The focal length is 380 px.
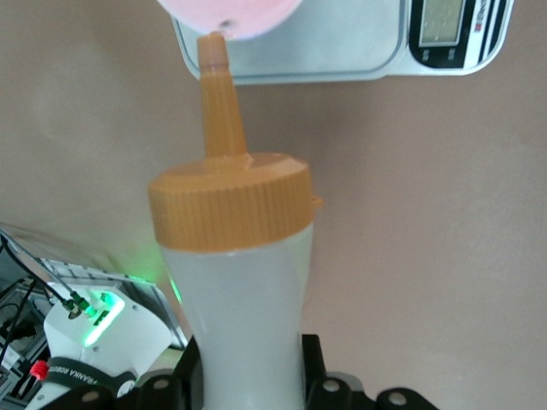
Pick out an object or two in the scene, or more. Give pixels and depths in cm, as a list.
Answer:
- nozzle (217, 90): 10.6 cm

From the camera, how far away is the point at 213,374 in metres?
0.116

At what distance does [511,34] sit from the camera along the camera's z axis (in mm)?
222

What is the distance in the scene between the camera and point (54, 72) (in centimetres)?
35.3

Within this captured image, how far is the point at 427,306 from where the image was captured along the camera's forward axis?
0.392 m

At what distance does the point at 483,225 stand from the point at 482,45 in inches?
6.11

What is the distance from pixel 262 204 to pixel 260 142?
24.3 centimetres

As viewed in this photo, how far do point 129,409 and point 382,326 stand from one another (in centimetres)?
37.7

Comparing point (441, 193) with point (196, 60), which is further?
point (441, 193)

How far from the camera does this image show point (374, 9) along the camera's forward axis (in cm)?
20.8

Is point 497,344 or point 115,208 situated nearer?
point 497,344

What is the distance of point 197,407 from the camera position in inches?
5.22

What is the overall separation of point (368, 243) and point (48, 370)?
0.481 meters

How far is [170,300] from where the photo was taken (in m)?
0.566

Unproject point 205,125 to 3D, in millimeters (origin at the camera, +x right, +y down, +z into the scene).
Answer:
(-19, -23, 109)

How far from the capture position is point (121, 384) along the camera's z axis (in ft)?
1.730

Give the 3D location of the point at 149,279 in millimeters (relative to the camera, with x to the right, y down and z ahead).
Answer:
(-180, 109, 547)

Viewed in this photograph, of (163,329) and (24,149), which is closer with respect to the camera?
(24,149)
